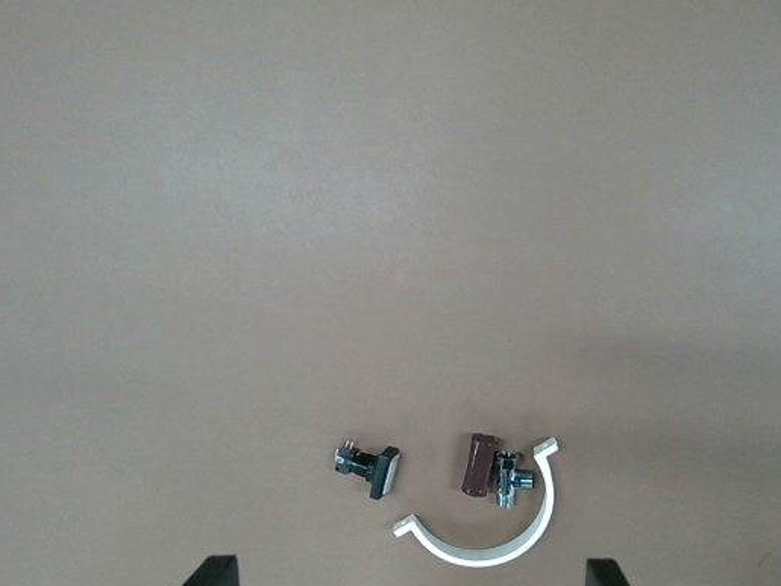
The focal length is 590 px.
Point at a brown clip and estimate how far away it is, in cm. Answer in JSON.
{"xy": [479, 463], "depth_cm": 60.9}
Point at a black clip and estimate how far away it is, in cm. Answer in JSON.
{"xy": [372, 466], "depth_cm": 61.8}
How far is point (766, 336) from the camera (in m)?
0.594
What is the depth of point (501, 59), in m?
0.555
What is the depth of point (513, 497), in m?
0.623
